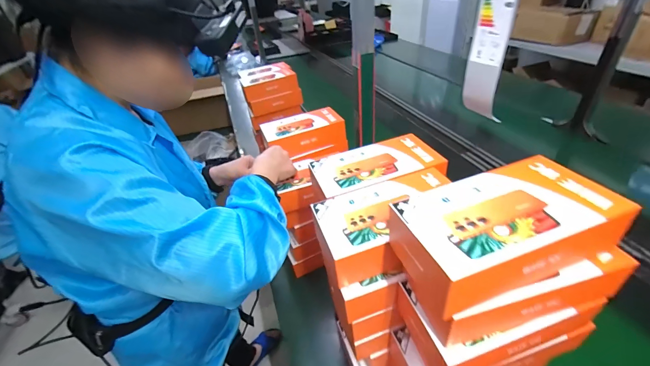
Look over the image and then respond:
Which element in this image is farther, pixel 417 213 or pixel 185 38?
pixel 185 38

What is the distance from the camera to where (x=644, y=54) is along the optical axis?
5.350 ft

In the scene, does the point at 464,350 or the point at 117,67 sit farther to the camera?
the point at 117,67

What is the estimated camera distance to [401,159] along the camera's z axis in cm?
44.2

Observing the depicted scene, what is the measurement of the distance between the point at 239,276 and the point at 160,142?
0.298 meters

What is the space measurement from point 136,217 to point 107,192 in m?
0.044

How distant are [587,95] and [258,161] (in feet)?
4.262

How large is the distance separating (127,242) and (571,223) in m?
0.463

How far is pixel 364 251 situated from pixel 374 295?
0.210 feet

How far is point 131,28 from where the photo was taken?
38.3 cm

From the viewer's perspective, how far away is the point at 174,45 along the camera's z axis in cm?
47.5

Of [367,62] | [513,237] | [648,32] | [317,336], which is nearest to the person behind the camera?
[513,237]

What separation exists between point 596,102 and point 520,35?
128.7cm

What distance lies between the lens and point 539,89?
2.213 m

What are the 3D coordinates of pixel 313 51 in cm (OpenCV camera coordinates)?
(-9.8, -114.1, 257.2)

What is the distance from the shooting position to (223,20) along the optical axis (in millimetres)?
430

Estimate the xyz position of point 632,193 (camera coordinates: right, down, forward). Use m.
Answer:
(1.891, 0.064, 1.823)

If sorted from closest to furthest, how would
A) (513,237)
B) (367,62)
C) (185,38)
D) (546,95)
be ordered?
(513,237) → (185,38) → (367,62) → (546,95)

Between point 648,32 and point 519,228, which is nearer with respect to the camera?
point 519,228

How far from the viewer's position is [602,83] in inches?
42.41

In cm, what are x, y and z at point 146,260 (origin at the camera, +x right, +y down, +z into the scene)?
(-21.8, 9.5, 36.1)

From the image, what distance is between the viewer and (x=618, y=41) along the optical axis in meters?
0.966

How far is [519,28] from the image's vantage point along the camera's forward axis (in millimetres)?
2087
